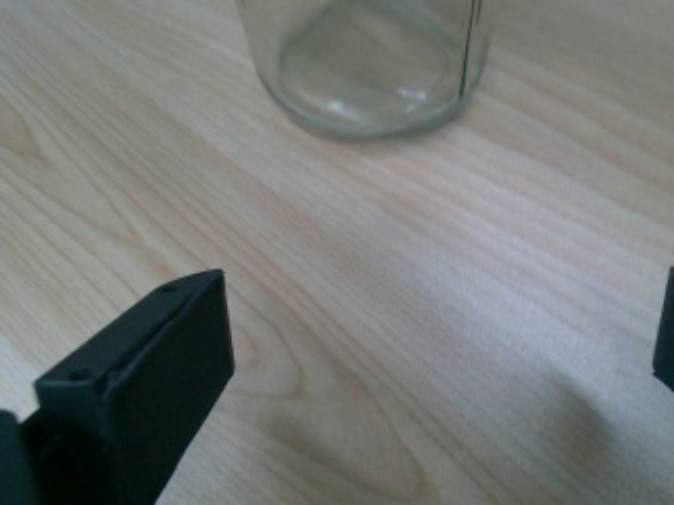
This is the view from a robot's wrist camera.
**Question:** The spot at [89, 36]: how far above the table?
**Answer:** It's 0mm up.

